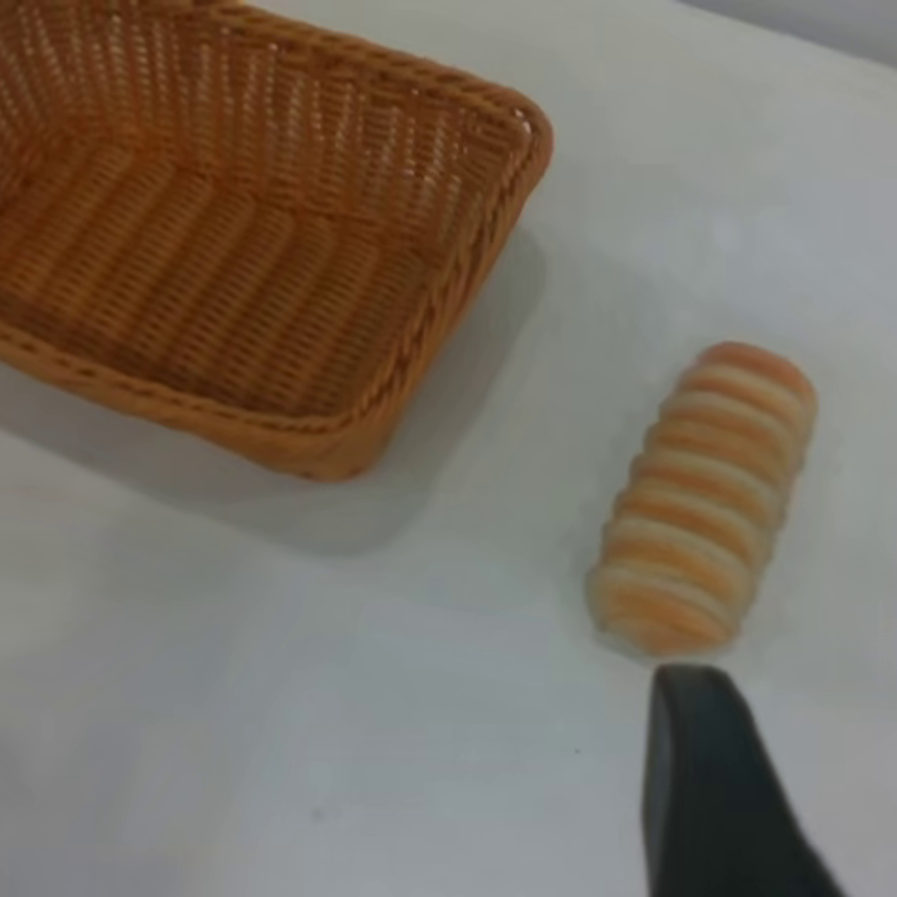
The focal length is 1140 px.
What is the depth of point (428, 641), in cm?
47.6
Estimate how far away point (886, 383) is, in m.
0.53
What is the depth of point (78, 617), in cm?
48.6
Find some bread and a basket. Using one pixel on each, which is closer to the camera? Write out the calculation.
Bread: pixel (705, 500), depth: about 46.2 cm
Basket: pixel (179, 217), depth: about 58.4 cm
Depths: 46.2 < 58.4
Closer to the camera: bread
